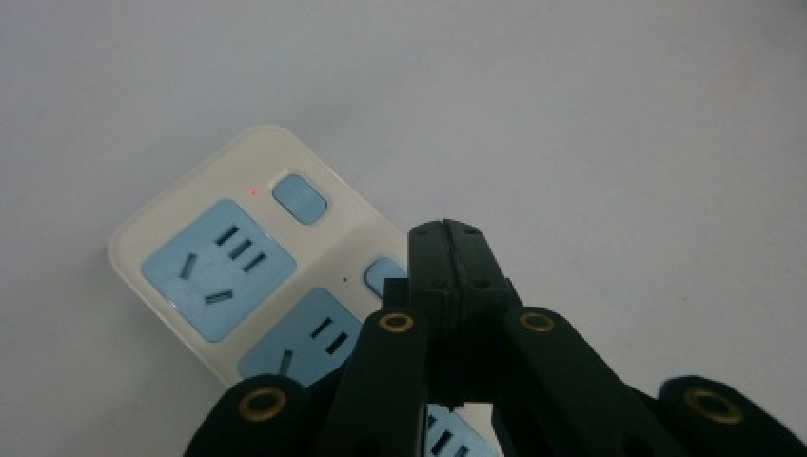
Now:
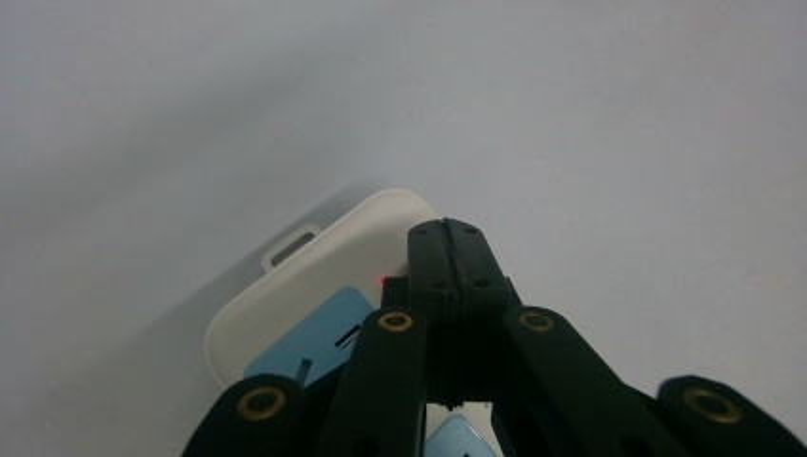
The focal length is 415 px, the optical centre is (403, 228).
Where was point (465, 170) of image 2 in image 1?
[349, 121]
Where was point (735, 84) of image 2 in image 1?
[594, 32]
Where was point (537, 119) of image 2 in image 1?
[413, 75]
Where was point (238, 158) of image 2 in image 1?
[153, 129]
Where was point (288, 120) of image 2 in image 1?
[194, 96]
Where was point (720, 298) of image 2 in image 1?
[589, 205]
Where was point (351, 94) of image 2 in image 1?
[247, 71]
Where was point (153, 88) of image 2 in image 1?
[78, 81]
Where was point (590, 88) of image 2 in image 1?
[460, 46]
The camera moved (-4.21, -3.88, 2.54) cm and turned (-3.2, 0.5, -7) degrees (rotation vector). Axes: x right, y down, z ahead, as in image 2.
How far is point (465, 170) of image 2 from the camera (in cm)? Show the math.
Same point in image 1: (349, 121)
Lens distortion: small
Without the rotation = (349, 121) rotated by (3.2, -0.5, 7) degrees = (360, 90)
Shift in x = 360 - 465 = -105 px
Pixels from centre = 360 - 403 = -43 px
Depth = (focal length * move right - pixels from centre * move ahead) / shift = (415 * (-4.21) - (-43) * 2.54) / (-105) = (-1747.15 - (-109.22)) / (-105) = -1637.93 / (-105) = 15.6 cm
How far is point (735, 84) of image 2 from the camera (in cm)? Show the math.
Same point in image 1: (594, 32)
Lens distortion: small
Without the rotation = (594, 32) rotated by (3.2, -0.5, 7) degrees = (619, 29)
Shift in x = 619 - 735 = -116 px
Pixels from centre = 619 - 403 = 216 px
Depth = (focal length * move right - pixels from centre * move ahead) / shift = (415 * (-4.21) - 216 * 2.54) / (-116) = (-1747.15 - 548.64) / (-116) = -2295.79 / (-116) = 19.8 cm
